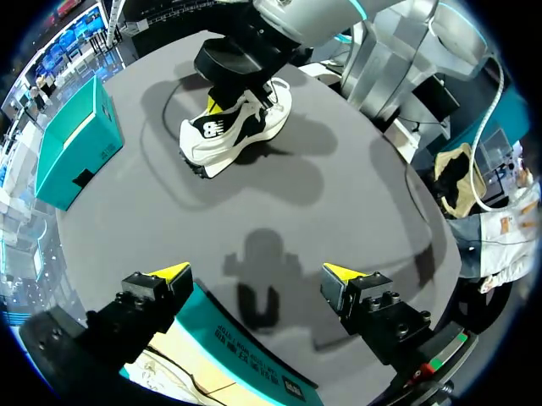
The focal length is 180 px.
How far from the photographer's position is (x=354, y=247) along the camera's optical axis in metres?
0.33

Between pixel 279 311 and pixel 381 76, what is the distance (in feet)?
2.81

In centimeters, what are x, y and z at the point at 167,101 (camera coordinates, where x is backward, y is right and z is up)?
(-41.0, -28.9, 30.0)

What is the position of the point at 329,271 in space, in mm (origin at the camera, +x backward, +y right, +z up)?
(-100, 40, -43)

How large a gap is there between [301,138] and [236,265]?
0.31 metres

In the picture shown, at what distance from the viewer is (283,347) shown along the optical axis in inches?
10.08

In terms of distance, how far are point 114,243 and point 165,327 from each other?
0.36m

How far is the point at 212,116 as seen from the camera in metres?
0.28

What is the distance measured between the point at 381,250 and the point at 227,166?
381 millimetres

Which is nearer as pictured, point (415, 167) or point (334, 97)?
point (334, 97)

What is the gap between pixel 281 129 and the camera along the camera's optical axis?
15.59 inches

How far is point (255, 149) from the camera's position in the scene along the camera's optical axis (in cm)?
37.4

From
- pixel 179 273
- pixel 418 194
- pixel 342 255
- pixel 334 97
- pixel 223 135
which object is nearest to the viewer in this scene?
pixel 179 273

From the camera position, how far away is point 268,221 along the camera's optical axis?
0.33 metres

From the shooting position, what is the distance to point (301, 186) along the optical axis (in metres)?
0.36

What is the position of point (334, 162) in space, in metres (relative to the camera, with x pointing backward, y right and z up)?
(-0.379, 0.156, 0.090)

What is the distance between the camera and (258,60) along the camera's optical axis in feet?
0.51

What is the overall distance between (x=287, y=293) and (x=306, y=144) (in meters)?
0.32

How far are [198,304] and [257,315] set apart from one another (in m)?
0.11

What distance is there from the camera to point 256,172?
358mm

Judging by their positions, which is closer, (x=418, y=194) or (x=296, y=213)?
(x=296, y=213)

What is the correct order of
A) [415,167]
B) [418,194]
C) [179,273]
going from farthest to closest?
[415,167] > [418,194] > [179,273]
